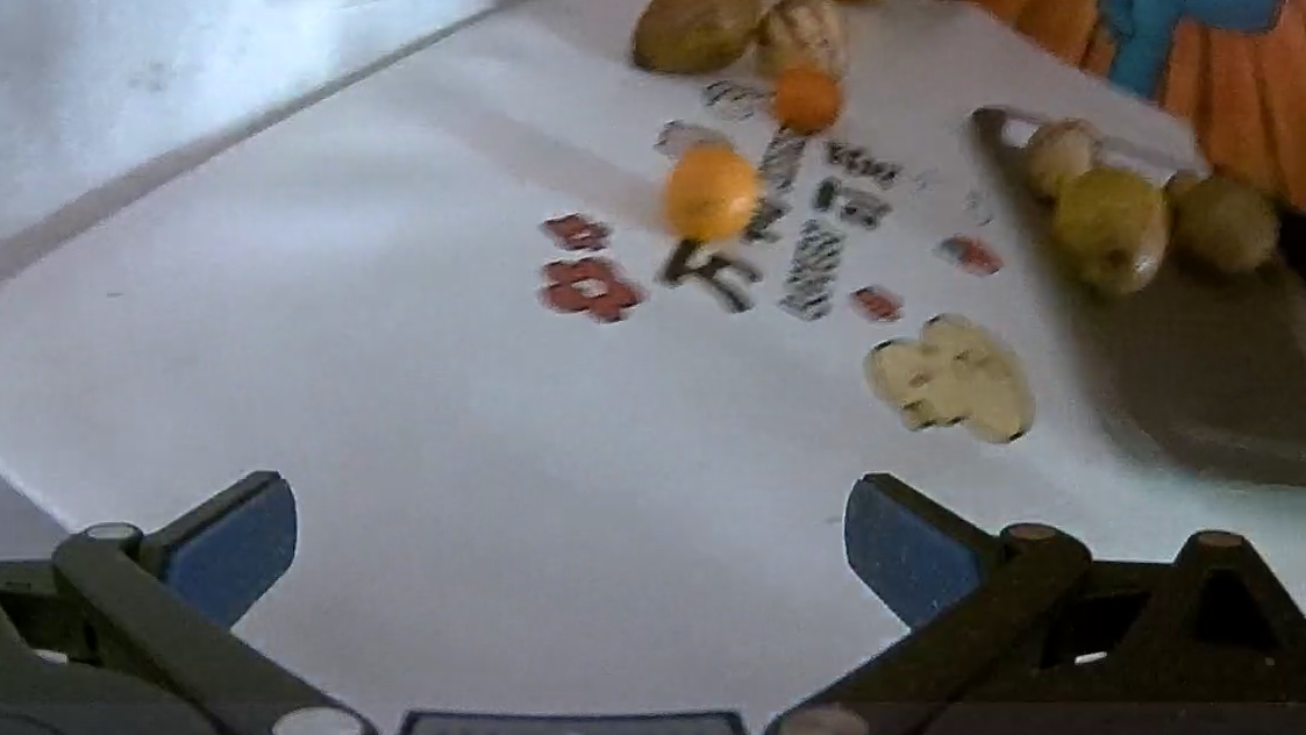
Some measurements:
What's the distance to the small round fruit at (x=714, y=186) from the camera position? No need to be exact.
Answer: 0.29 m
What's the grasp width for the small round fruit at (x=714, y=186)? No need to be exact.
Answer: 0.03 m
